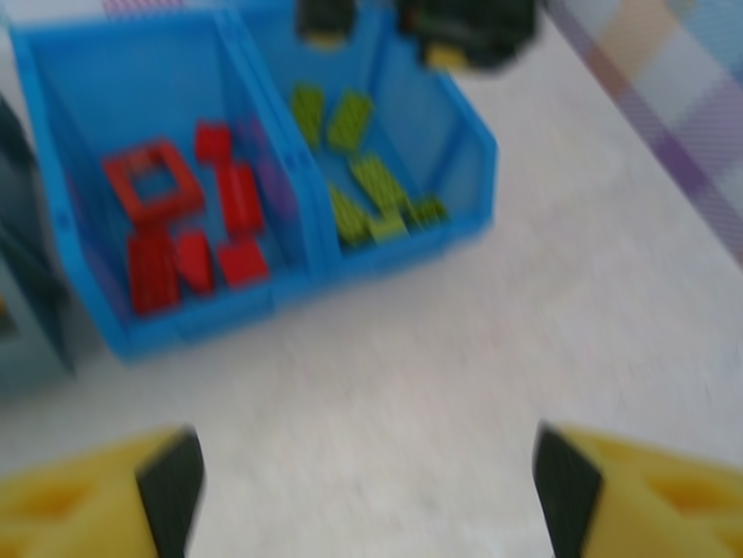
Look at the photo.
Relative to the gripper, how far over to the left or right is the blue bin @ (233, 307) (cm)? left: 9.4 cm
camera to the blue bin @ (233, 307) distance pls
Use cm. 32.5 cm
